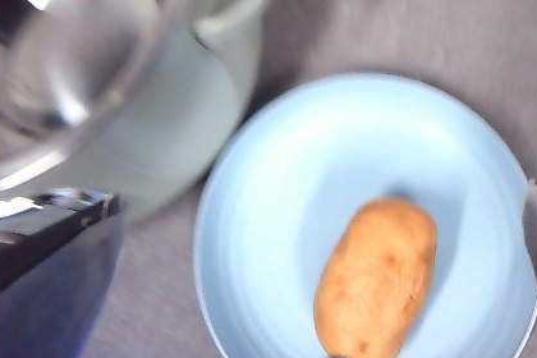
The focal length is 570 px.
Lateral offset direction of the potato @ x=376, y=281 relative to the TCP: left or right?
right
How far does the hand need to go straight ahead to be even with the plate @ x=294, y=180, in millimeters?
211
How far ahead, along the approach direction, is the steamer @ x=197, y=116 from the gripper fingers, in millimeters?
176
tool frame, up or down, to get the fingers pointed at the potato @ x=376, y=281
down
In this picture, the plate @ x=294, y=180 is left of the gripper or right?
left
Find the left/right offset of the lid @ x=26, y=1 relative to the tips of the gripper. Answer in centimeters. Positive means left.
+20.7
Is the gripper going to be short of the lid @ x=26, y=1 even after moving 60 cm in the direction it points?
no
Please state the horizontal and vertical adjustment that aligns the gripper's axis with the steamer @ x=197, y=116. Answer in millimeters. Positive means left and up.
+71, -50
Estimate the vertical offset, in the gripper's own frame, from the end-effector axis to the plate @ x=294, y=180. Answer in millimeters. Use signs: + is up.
-110
